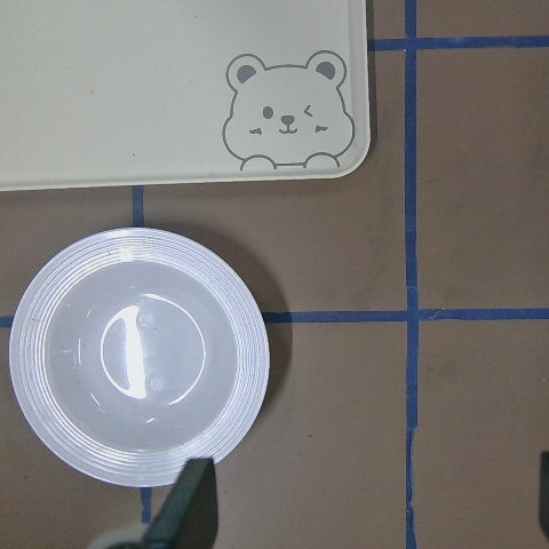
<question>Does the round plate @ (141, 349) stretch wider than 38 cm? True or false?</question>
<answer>False</answer>
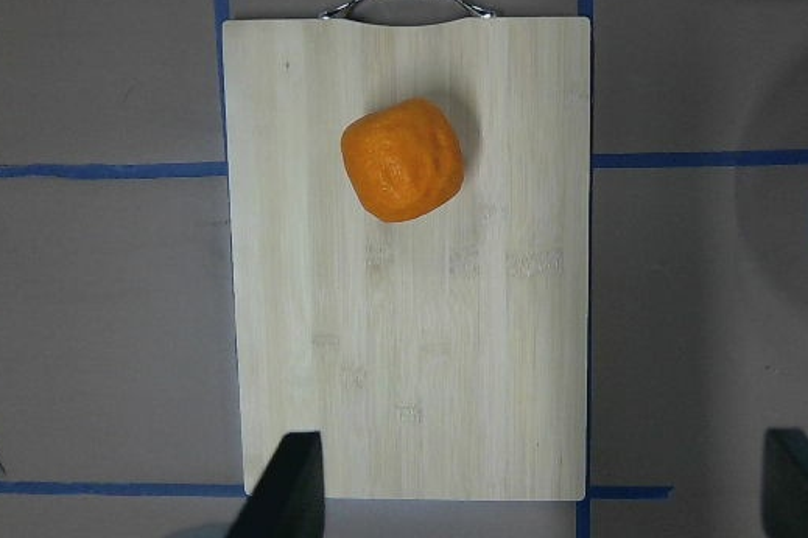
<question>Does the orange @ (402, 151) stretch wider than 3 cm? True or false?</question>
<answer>True</answer>
